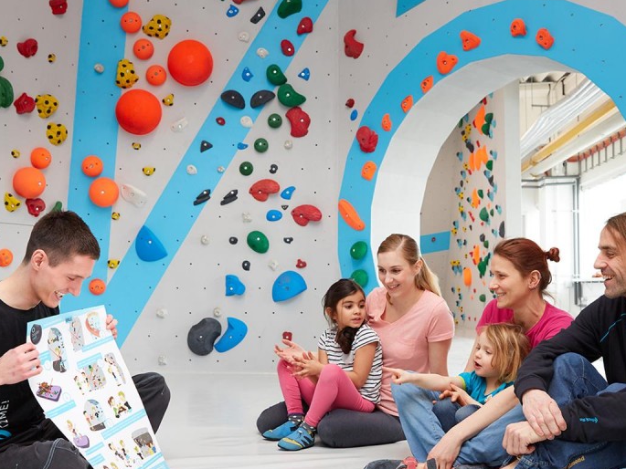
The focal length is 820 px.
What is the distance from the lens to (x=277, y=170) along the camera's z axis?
576 centimetres

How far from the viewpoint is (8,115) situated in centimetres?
521

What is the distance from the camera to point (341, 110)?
19.2 feet

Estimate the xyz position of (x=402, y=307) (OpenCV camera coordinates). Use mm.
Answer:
(355, 292, 3220)

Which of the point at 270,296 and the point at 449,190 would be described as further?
the point at 449,190

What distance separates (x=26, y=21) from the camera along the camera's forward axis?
532 centimetres

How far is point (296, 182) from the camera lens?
5.79m

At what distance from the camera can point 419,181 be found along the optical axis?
5.59 m

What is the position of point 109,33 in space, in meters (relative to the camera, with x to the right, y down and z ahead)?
(-1.39, -1.37, 5.63)

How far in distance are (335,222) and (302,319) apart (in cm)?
73

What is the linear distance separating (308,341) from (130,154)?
1779 mm

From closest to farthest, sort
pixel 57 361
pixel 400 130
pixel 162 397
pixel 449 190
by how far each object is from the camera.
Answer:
pixel 57 361, pixel 162 397, pixel 400 130, pixel 449 190

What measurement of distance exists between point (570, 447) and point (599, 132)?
789 centimetres

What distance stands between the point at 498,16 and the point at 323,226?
1960 mm

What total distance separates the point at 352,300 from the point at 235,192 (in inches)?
106

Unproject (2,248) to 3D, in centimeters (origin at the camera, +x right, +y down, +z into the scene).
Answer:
(-195, 9, 514)

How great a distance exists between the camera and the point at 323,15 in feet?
19.3

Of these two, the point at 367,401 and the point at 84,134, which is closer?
the point at 367,401

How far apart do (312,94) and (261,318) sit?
1.63 metres

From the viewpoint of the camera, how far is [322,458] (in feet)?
9.30

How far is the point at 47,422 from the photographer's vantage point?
2.36 meters

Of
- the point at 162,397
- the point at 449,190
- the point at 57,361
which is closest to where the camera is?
the point at 57,361

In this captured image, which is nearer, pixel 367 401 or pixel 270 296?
pixel 367 401
